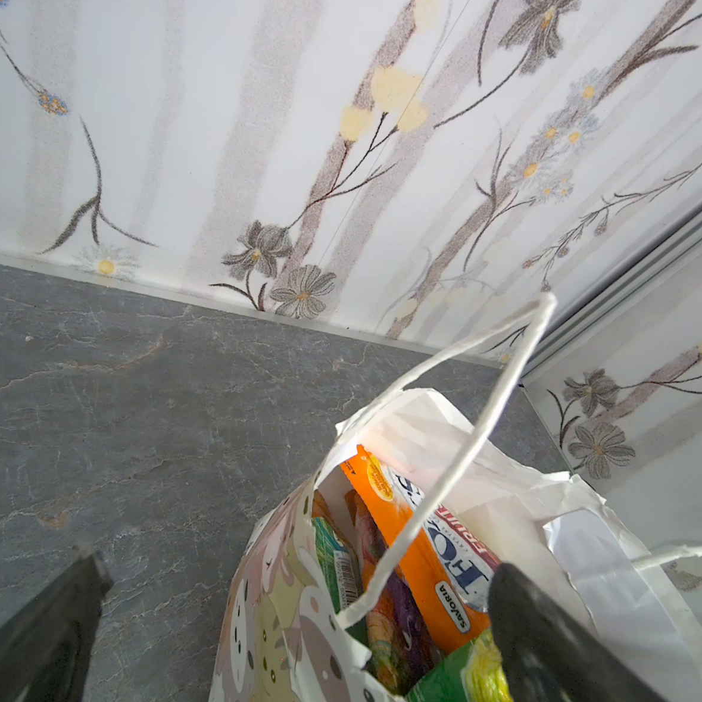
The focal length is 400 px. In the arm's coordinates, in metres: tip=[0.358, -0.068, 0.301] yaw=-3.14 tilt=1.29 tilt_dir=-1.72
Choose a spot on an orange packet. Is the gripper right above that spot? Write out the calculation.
Orange packet: at (447, 567)
Going straight down, the gripper lands: below the image
Gap right in the image: about 0.145 m
Gap up in the image: about 0.050 m
Image right, in the arm's axes = (cos(yaw), sin(yaw)) = (cos(-3.14), sin(-3.14)) = (-1.000, -0.002)
Image up, in the arm's axes = (-sin(yaw), cos(yaw)) = (0.002, -1.000)
Move = gap right * image right + gap up * image up = 0.145 * (-1.000, -0.002) + 0.050 * (0.002, -1.000) = (-0.145, -0.050) m
Goal = tip + move = (0.358, -0.068) + (-0.145, -0.050) = (0.213, -0.118) m
Length of the move = sqrt((-0.145)^2 + (-0.050)^2) = 0.153 m
Lined up (within 0.02 m)? 0.153 >= 0.02, so no
